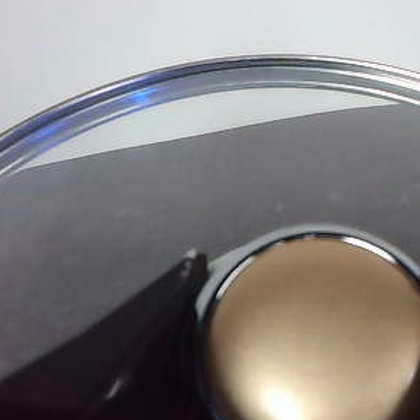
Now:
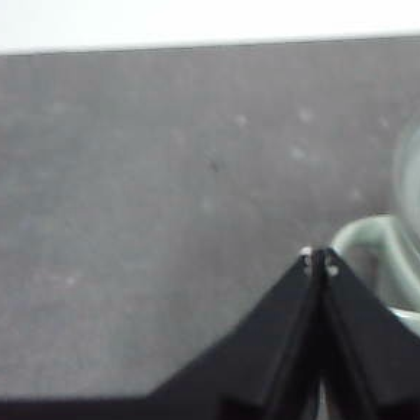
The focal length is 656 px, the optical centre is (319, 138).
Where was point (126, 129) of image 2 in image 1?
[184, 229]
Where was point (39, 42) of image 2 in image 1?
[98, 143]
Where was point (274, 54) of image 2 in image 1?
[302, 128]
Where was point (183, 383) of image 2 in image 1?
on the gripper
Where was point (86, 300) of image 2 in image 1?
hidden
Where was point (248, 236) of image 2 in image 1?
hidden
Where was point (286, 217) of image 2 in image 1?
hidden
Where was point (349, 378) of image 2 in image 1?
on the gripper
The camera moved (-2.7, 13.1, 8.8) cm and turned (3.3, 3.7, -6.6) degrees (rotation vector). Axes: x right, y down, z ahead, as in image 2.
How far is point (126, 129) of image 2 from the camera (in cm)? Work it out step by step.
Match in image 1: (184, 229)
Lens distortion: small
With the camera's turn undone = (184, 229) rotated by (-3.3, -3.7, 6.6) degrees = (126, 251)
Parallax in y = 251 − 129 = 122 px
Pixels from centre = 251 − 138 = 113 px
Depth = (focal length × move down − pixels from centre × move ahead) ÷ parallax = (656 × 13.1 − 113 × 8.8) ÷ 122 = (8593.6 − 994.4) ÷ 122 = 7599.2 ÷ 122 = 62.3 cm
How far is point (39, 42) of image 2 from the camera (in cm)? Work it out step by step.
Match in image 1: (98, 143)
Lens distortion: small
With the camera's turn undone = (98, 143) rotated by (-3.3, -3.7, 6.6) degrees = (48, 153)
Parallax in y = 153 − 42 = 111 px
Pixels from centre = 153 − 138 = 15 px
Depth = (focal length × move down − pixels from centre × move ahead) ÷ parallax = (656 × 13.1 − 15 × 8.8) ÷ 111 = (8593.6 − 132) ÷ 111 = 8461.6 ÷ 111 = 76.2 cm
